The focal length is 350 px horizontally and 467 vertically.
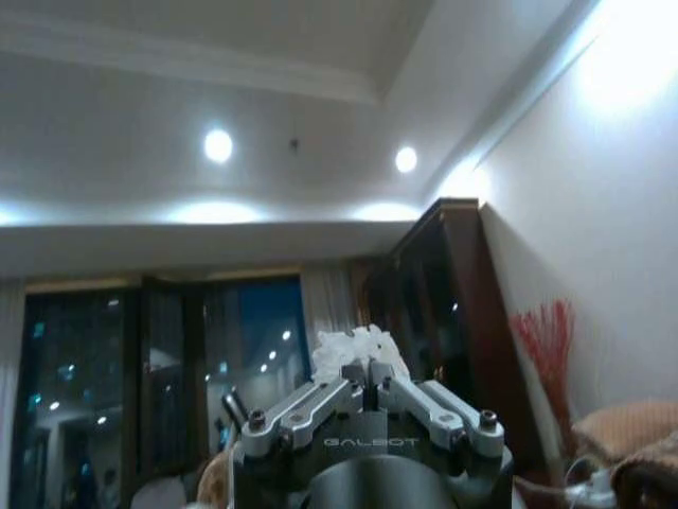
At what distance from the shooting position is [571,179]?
90.60 inches

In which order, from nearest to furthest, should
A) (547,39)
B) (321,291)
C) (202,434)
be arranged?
1. (547,39)
2. (202,434)
3. (321,291)

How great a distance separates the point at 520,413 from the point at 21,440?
4.095 meters

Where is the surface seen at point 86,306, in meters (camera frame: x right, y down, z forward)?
(-2.511, 0.338, 3.368)

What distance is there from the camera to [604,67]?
209.0 cm

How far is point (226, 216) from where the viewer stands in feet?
9.805

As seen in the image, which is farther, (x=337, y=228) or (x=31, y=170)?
(x=337, y=228)

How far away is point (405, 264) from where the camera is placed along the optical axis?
3348 millimetres

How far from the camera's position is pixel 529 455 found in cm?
247.7

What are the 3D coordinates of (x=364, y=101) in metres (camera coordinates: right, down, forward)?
(0.174, -0.883, 2.531)

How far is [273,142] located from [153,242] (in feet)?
4.288

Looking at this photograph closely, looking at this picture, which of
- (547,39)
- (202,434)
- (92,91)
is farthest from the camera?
(202,434)

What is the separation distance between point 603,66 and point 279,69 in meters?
2.043

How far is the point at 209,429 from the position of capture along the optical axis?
3.464m

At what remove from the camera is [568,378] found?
2.358 m

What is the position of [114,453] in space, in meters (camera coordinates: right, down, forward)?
(-2.074, 1.319, 3.132)

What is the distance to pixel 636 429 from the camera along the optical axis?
1568 mm

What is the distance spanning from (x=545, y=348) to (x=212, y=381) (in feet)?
10.041

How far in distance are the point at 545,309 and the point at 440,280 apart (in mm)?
783

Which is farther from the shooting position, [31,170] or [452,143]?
[452,143]

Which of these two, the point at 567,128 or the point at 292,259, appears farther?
the point at 292,259

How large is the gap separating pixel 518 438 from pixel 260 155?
253.2 cm

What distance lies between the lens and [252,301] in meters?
3.975
